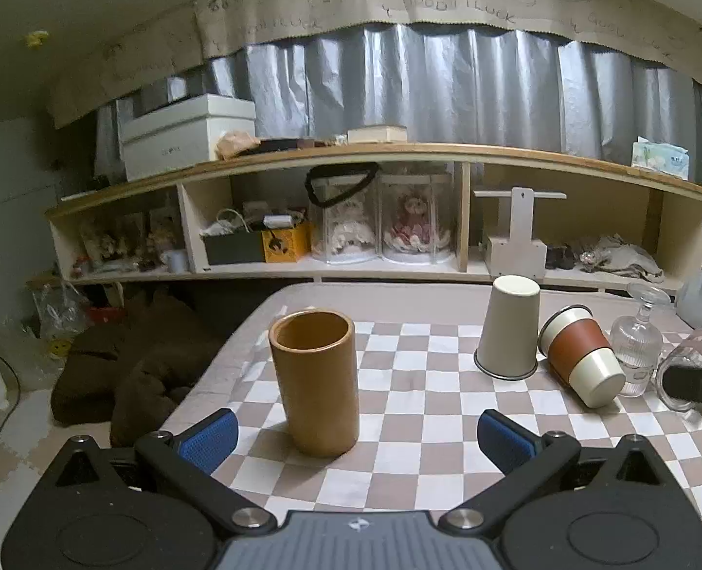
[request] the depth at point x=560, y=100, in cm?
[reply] The camera is 86.2 centimetres from point x=560, y=100.
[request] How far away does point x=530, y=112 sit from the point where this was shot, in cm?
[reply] I'd say 89.3 centimetres.
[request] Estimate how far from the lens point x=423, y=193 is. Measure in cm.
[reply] 84.2 centimetres or so.
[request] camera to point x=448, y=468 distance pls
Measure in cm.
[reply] About 28.6 centimetres from the camera.
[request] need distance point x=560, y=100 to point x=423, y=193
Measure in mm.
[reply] Best guess: 572 millimetres.
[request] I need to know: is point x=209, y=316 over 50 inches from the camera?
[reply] no
